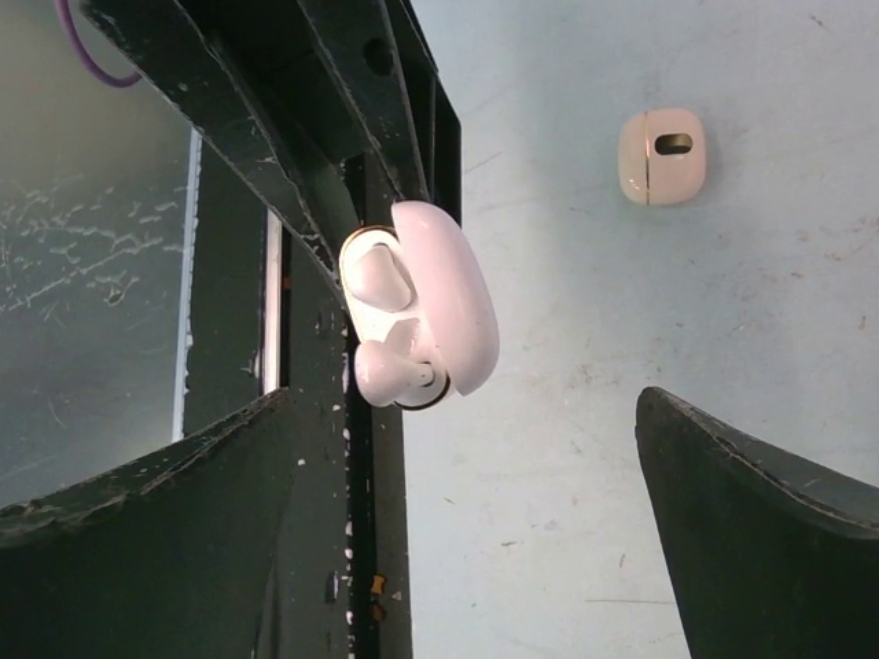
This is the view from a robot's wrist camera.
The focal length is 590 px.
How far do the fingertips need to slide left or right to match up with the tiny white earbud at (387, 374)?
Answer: Left 20 millimetres.
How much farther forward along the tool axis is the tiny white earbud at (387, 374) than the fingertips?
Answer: Roughly 7 millimetres.
